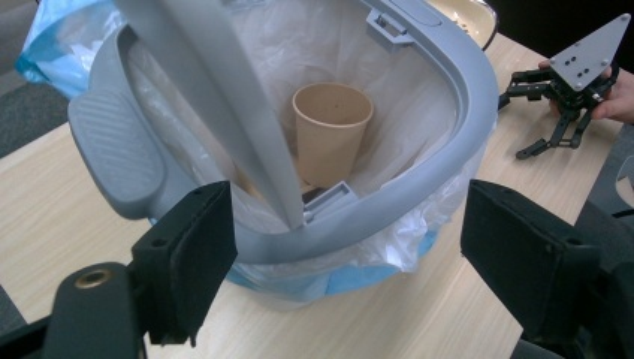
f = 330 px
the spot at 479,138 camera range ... 17 centimetres
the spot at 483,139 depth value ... 17 centimetres
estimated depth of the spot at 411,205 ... 14 centimetres
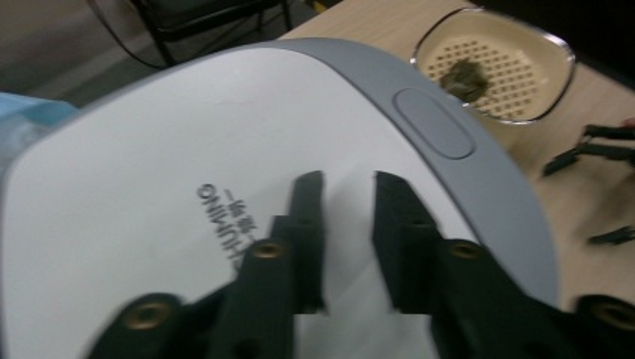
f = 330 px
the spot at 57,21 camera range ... 152 centimetres
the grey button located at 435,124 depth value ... 13 centimetres
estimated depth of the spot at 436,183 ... 11 centimetres
